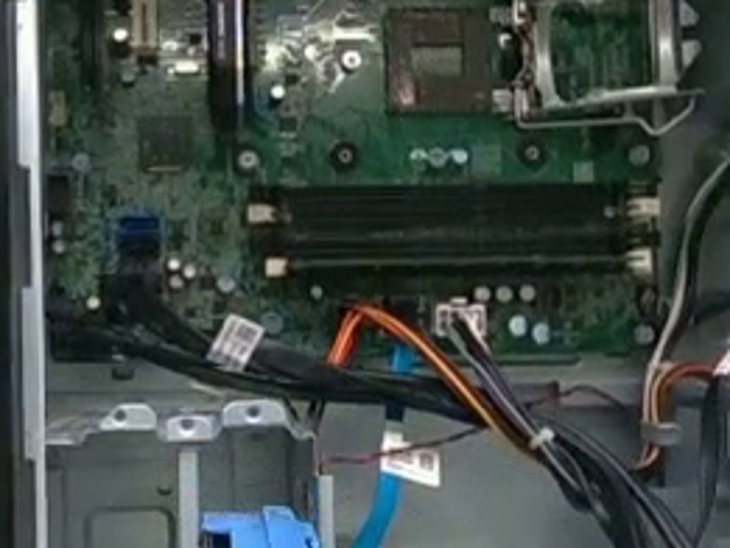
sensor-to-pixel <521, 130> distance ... 459 mm
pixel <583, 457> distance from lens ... 395 mm
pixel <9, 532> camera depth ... 271 mm
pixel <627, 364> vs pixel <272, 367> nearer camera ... pixel <272, 367>
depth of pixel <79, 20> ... 436 mm
